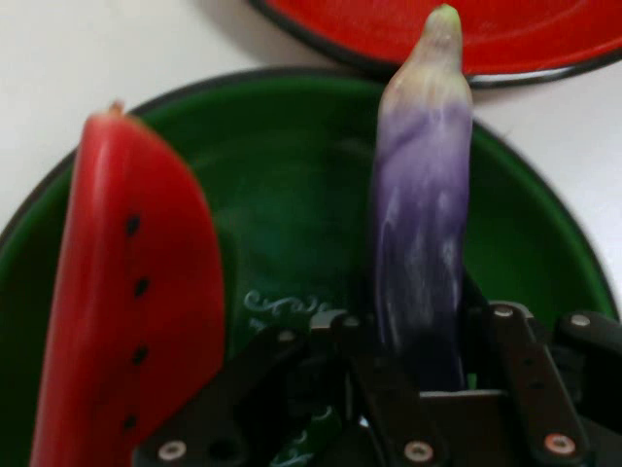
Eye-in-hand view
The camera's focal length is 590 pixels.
Question: Which is more close to camera, the surface at (318, 78) or the surface at (491, 105)?
Answer: The surface at (318, 78).

Question: Give me the depth of the surface at (525, 93). Use m.
Answer: 0.265 metres.

Question: For this image, determine the depth of the surface at (601, 45). Use m.
Answer: 0.230 metres.

